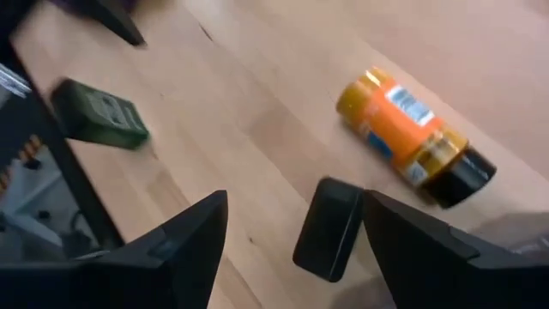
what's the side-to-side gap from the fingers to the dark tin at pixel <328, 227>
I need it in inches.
Right by 0.9 in
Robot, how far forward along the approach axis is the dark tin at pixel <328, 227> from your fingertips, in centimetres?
4.8 cm
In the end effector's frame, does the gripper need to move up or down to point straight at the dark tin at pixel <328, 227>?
Down
